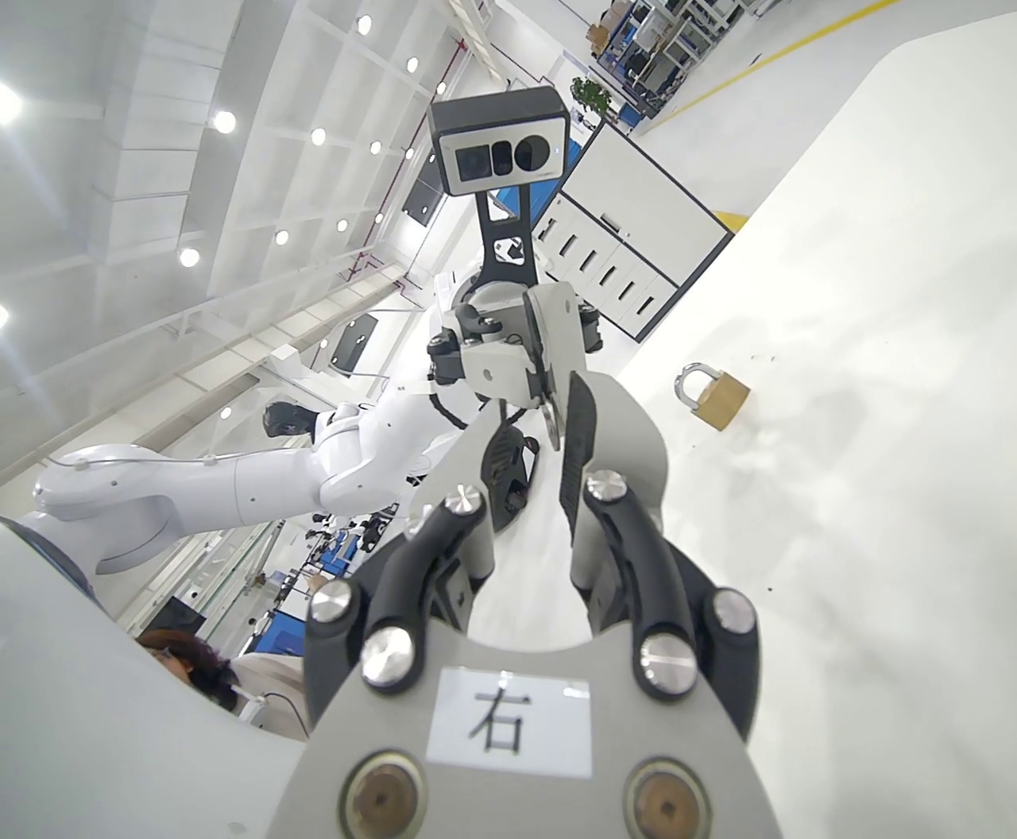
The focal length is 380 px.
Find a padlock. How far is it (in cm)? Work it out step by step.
Location: (713, 396)
Endpoints: (694, 414), (722, 371)
Span in pixels = sqrt((722 - 694)^2 + (414 - 371)^2) = 51 px
Actual span: about 4.2 cm
Depth = focal length * actual span / span in pixels = 380 * 4.2 / 51 = 31.3 cm
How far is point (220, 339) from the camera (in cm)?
459.0
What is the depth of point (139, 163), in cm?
269.4
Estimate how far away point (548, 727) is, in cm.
4.8
